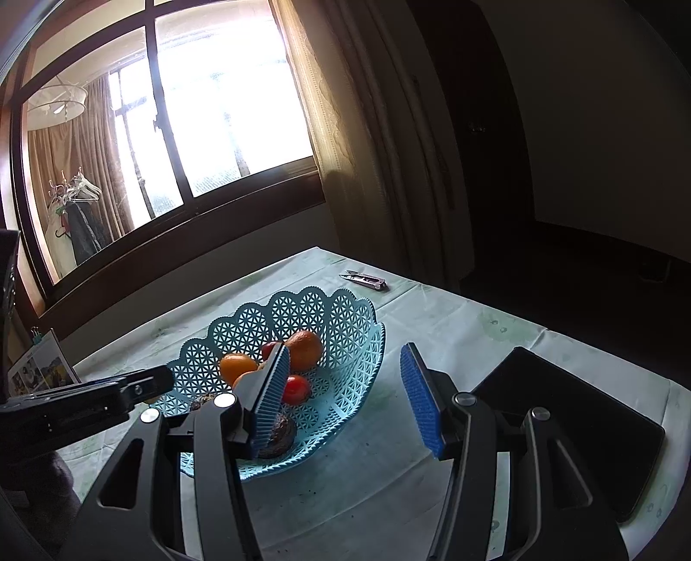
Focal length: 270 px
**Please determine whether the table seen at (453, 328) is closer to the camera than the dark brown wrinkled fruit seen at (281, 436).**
no

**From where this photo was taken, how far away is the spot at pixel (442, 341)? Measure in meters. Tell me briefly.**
The estimated depth of the spot at pixel (442, 341) from the camera is 0.231 m.

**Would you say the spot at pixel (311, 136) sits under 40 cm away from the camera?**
no

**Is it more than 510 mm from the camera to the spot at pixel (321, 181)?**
yes

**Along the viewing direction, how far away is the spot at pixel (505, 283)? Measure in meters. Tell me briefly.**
From the viewpoint of this photo, the spot at pixel (505, 283) is 1.338 m away.

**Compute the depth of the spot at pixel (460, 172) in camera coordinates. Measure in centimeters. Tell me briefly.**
The spot at pixel (460, 172) sits 118.4 cm from the camera.

